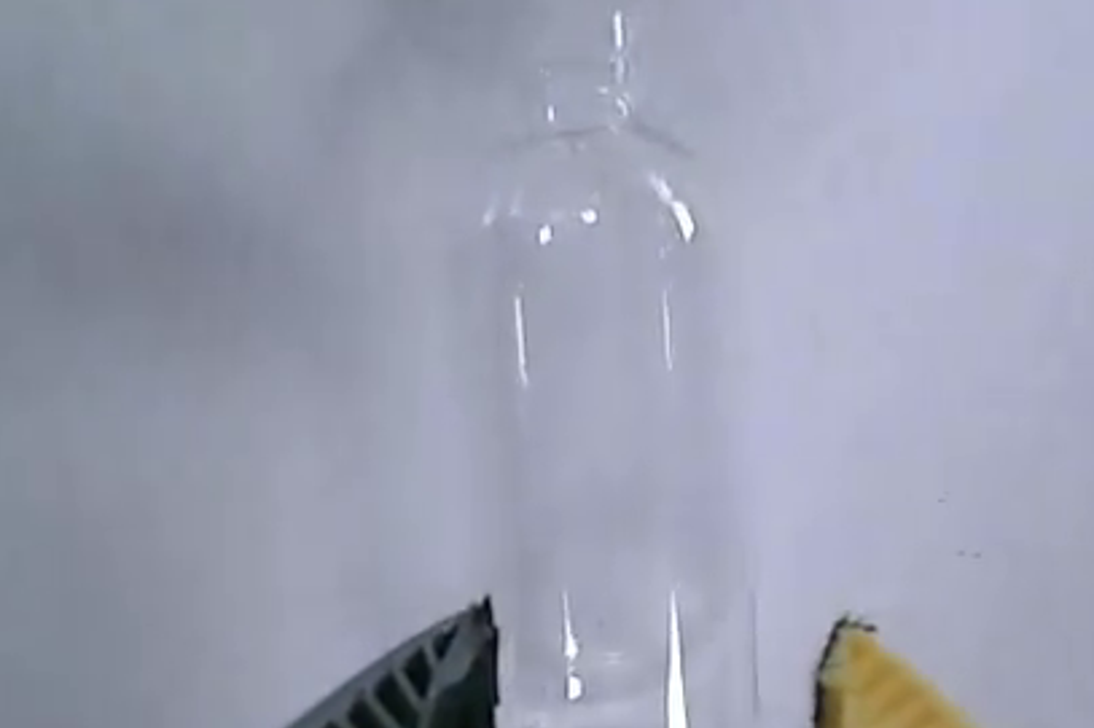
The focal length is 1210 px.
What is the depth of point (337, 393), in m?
0.193
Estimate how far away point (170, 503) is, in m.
0.191
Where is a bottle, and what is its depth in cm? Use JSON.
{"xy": [627, 619], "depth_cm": 20.4}
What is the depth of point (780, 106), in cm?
20.0
